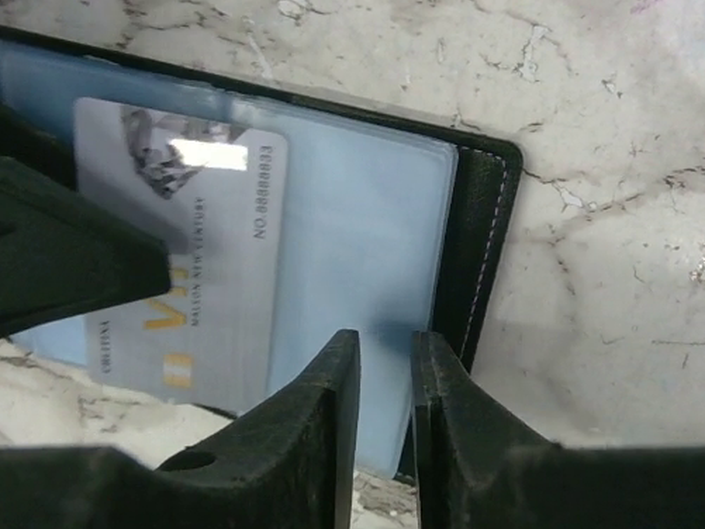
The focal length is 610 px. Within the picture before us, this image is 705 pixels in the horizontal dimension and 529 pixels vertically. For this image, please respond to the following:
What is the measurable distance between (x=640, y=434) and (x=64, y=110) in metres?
0.177

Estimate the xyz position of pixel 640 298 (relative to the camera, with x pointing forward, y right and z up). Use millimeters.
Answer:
(141, 70, -8)

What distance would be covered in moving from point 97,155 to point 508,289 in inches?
4.34

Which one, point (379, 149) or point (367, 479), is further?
point (367, 479)

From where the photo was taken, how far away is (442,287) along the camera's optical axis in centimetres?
15.7

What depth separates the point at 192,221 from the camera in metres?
0.164

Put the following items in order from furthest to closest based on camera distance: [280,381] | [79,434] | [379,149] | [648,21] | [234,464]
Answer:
[79,434] > [280,381] > [379,149] > [648,21] > [234,464]

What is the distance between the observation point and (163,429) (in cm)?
21.6

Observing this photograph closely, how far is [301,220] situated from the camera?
16.0 centimetres

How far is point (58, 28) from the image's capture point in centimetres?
17.6

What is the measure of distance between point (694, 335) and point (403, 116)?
8.9 centimetres

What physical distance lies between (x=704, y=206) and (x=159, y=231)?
135 millimetres

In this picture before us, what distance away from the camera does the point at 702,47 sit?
12.0 centimetres

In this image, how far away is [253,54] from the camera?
15.7 centimetres

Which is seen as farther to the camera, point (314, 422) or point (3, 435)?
point (3, 435)

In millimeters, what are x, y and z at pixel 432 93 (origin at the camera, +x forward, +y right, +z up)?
(144, 19, 41)

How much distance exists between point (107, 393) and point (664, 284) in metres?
0.182

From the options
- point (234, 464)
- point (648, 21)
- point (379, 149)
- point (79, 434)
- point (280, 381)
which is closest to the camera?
point (234, 464)

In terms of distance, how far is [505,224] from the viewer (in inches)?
5.73

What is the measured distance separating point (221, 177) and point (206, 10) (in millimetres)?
43

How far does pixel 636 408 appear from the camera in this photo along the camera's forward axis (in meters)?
0.151

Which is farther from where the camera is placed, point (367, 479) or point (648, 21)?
point (367, 479)

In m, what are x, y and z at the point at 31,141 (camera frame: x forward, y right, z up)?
(0.164, -0.081, 0.032)
